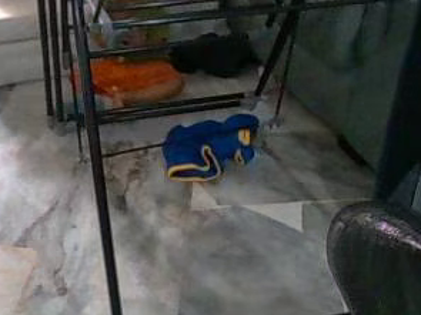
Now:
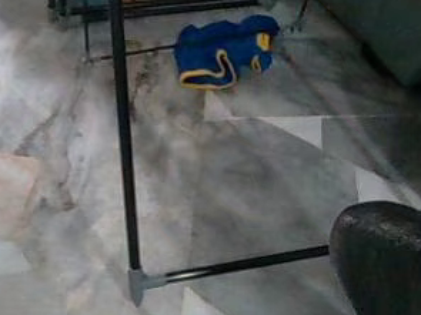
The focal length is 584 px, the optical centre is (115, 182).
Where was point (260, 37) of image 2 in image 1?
[241, 133]
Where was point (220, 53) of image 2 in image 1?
[205, 148]
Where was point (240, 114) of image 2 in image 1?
[225, 203]
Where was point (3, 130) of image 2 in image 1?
[4, 224]
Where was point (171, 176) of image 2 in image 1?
[160, 261]
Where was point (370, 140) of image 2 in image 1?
hidden
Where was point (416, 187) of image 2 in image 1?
hidden
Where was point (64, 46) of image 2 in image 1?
[62, 148]
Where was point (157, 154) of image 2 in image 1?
[146, 242]
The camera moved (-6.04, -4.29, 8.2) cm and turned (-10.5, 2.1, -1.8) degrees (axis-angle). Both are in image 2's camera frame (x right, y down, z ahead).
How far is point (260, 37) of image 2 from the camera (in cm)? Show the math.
Match in image 1: (241, 133)
Lens distortion: small
Without the rotation = (241, 133) rotated by (10.5, -2.1, 1.8) degrees = (226, 27)
Parallax in x = 226 − 260 = -34 px
Pixels from centre = 226 − 115 = 111 px
Depth = (focal length × move right − pixels from centre × move ahead) ÷ parallax = (584 × (-6.04) − 111 × 8.2) ÷ (-34) = (-3527.36 − 910.2) ÷ (-34) = -4437.56 ÷ (-34) = 130.5 cm
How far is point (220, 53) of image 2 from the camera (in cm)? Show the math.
Match in image 1: (205, 148)
Lens distortion: small
Without the rotation = (205, 148) rotated by (10.5, -2.1, 1.8) degrees = (188, 41)
Parallax in x = 188 − 220 = -32 px
Pixels from centre = 188 − 115 = 73 px
Depth = (focal length × move right − pixels from centre × move ahead) ÷ parallax = (584 × (-6.04) − 73 × 8.2) ÷ (-32) = (-3527.36 − 598.6) ÷ (-32) = -4125.96 ÷ (-32) = 128.9 cm
